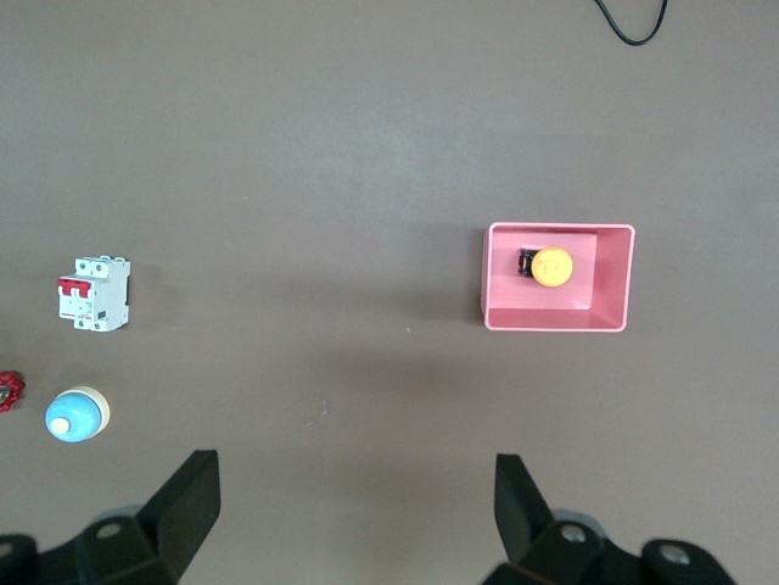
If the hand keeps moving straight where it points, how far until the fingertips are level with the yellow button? 300 mm
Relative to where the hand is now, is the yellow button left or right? right
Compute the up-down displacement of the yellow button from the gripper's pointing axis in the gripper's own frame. 54 mm up
